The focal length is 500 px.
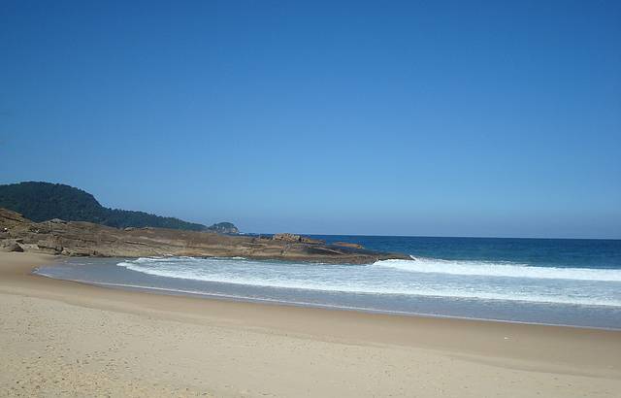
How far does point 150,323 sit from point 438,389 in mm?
7428

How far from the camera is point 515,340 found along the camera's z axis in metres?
11.9

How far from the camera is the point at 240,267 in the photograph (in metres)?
32.1

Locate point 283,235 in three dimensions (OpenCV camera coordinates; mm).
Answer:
(-2338, 3188, 43531)

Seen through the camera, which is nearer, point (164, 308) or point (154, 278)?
point (164, 308)

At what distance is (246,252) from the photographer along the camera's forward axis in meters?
39.9

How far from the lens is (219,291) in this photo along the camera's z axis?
66.5 ft

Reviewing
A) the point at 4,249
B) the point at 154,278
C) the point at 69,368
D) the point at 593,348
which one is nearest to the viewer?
the point at 69,368

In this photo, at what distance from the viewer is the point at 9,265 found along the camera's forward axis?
1082 inches

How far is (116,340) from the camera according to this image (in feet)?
32.8

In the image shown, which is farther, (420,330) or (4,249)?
(4,249)

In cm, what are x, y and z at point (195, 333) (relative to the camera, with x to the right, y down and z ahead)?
(-259, 302, 1118)

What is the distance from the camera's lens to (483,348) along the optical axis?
36.3 ft

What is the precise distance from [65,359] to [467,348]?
799cm

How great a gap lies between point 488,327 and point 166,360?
8662 mm

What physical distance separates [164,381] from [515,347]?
7873 mm

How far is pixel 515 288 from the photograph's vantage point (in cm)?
2248

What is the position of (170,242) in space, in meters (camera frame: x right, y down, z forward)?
(-11.46, 3.53, 40.62)

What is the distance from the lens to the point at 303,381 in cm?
780

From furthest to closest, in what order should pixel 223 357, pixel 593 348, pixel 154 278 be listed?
1. pixel 154 278
2. pixel 593 348
3. pixel 223 357

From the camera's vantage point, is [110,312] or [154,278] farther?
[154,278]

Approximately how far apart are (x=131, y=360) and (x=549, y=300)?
632 inches

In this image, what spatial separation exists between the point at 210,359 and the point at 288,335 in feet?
10.1
